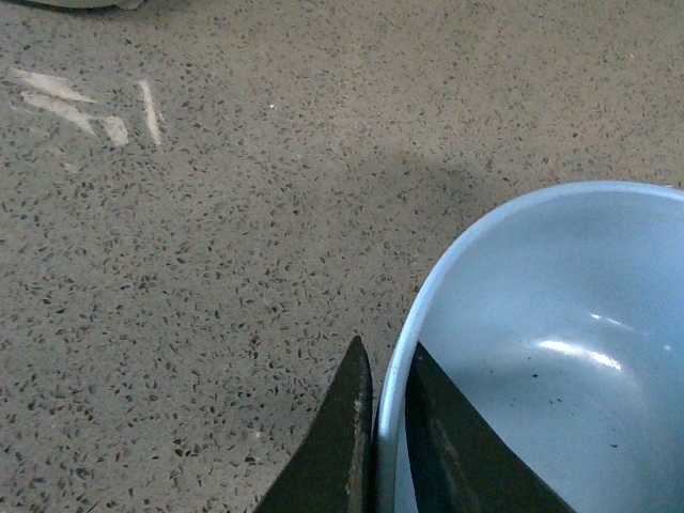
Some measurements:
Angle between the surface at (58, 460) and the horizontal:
0°
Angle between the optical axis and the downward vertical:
24°
